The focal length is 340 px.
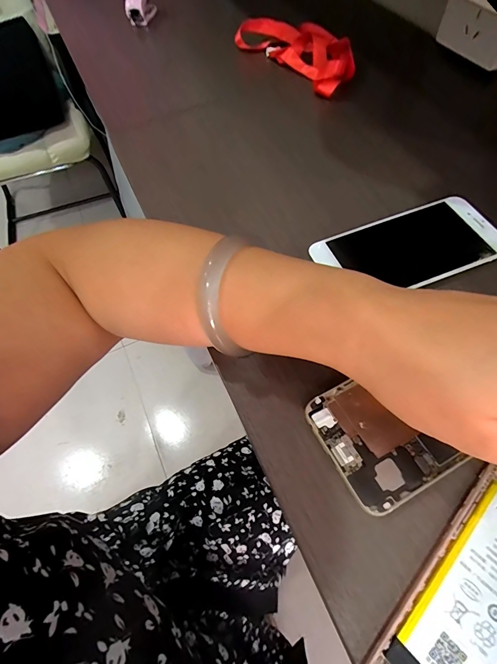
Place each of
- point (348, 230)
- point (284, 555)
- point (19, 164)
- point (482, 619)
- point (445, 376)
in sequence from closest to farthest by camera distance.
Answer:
point (445, 376)
point (482, 619)
point (348, 230)
point (284, 555)
point (19, 164)

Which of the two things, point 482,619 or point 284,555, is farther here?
point 284,555

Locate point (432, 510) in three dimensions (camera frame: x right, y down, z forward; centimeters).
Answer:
(9.3, 9.0, 17.3)

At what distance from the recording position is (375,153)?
1.026 ft

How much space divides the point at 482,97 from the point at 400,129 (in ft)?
0.348

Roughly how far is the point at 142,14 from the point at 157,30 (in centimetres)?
4.9

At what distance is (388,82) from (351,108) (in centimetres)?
7.3

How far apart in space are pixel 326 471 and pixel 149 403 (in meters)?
1.135

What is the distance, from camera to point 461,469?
18.0 centimetres

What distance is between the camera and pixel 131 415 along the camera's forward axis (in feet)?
3.532

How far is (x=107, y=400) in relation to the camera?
1.098m

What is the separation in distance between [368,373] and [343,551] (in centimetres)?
9.2

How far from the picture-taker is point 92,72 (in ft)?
2.135

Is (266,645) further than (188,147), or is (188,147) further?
(188,147)

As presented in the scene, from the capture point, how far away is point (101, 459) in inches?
39.85

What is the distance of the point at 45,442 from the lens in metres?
1.043

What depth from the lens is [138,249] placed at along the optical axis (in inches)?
8.04

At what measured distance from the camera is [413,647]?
0.475 feet

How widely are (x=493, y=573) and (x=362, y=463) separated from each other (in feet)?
0.229

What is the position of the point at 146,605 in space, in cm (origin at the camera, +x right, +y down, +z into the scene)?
(-6.3, 16.9, 21.1)

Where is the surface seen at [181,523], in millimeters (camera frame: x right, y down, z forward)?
(-85, 241, 429)

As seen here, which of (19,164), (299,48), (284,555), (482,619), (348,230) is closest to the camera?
(482,619)

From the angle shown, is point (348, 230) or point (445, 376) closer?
point (445, 376)
